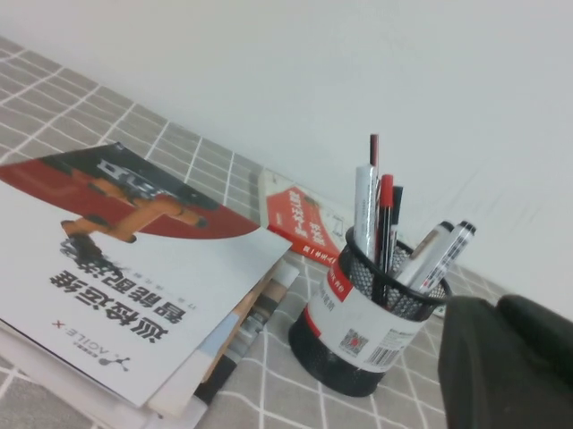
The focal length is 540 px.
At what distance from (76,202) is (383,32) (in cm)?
46.5

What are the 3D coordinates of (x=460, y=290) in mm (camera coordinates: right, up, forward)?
(251, -95, 759)

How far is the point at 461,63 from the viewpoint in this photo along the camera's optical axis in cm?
72.3

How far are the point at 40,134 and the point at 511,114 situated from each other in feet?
1.959

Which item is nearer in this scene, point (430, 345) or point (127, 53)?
point (430, 345)

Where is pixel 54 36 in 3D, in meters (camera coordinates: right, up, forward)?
(-0.294, 0.242, 0.709)

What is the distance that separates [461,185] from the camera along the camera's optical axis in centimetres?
79.9

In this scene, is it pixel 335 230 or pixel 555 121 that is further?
pixel 555 121

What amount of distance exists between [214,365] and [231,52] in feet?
1.605

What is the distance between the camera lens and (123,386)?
0.932ft

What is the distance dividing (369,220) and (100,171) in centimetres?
25.4

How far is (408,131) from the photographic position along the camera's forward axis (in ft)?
2.506

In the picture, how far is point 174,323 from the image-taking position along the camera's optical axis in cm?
34.7

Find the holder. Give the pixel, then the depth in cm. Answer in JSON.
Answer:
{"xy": [367, 331], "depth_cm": 38.7}

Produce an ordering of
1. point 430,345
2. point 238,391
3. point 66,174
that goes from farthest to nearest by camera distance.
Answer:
point 430,345 > point 66,174 > point 238,391

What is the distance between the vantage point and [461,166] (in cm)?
78.6

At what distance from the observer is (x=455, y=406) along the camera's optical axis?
107mm

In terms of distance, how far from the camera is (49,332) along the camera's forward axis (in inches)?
11.61
